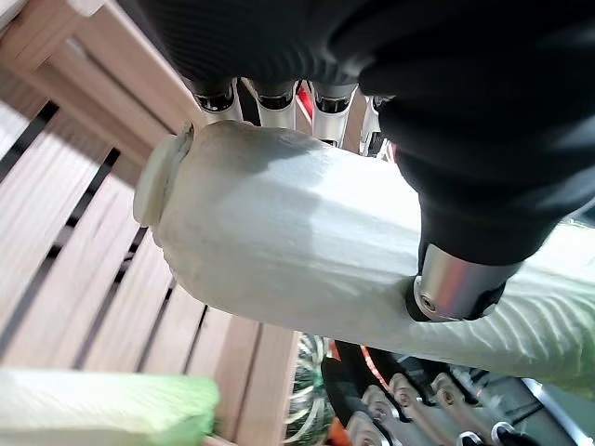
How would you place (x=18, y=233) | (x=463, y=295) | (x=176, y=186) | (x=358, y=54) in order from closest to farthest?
(x=358, y=54) < (x=463, y=295) < (x=176, y=186) < (x=18, y=233)

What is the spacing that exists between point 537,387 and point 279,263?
167 millimetres

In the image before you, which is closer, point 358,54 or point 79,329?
point 358,54

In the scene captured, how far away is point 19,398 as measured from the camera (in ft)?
0.886

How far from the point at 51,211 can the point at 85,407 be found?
211 mm

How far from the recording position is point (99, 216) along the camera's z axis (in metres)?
0.363

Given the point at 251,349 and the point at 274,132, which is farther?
the point at 251,349

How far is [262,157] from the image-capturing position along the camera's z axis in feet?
0.367

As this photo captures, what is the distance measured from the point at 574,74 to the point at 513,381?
0.504 feet

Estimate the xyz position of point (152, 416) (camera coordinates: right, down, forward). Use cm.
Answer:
(-17.4, 20.1, 33.6)

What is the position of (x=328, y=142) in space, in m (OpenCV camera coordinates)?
(0.013, -0.051, 0.150)

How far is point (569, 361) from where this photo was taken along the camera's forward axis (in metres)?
0.133

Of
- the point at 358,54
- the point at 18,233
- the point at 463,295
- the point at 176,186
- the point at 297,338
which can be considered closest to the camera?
the point at 358,54

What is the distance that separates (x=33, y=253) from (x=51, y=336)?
0.093 meters

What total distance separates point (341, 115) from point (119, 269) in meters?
0.371

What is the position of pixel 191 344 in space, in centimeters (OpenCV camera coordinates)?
(-18.2, 16.7, 47.5)

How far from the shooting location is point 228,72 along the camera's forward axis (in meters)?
0.079

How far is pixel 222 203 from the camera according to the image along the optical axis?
10.2cm

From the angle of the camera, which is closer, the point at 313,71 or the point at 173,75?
the point at 313,71

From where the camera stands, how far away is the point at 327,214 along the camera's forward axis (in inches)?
4.45

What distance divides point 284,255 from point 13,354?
35.3 centimetres

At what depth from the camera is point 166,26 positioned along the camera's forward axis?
0.066 m

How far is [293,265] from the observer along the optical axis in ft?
0.357
